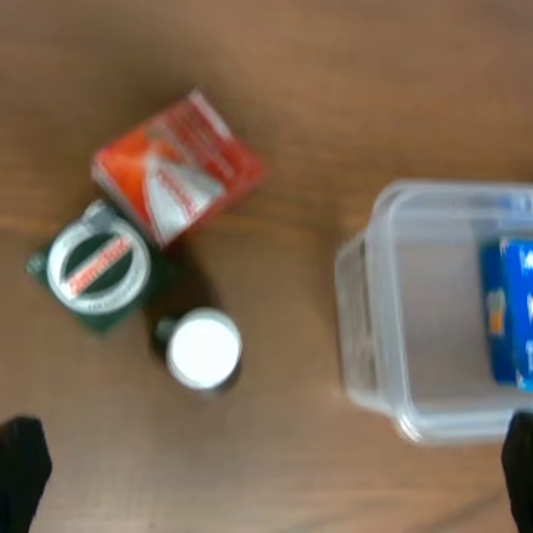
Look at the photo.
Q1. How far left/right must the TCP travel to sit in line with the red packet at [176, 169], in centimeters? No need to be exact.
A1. left 5 cm

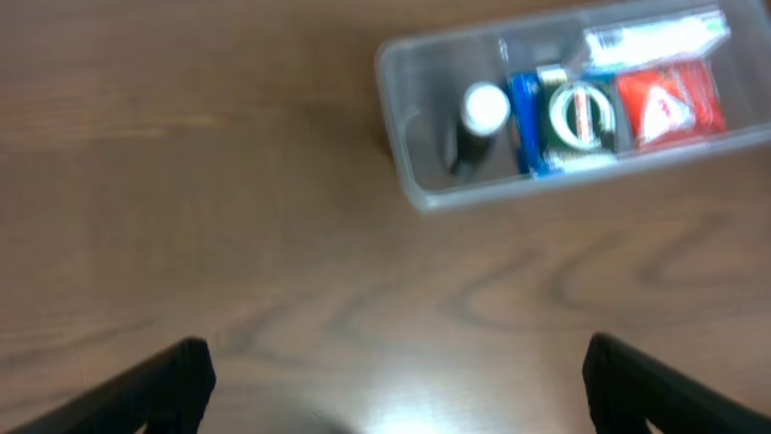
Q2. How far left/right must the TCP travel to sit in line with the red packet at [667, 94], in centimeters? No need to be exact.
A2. right 24 cm

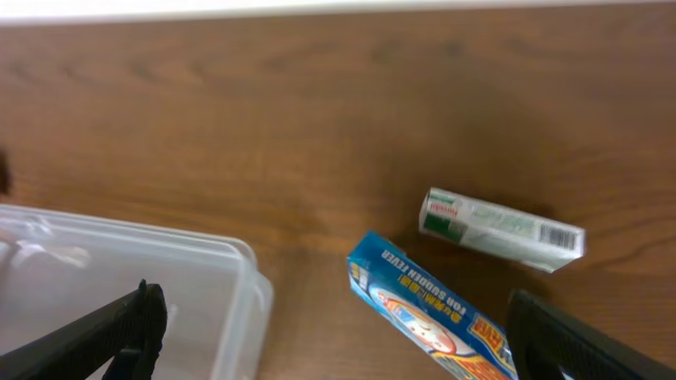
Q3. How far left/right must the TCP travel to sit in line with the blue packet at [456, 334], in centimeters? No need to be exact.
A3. right 7 cm

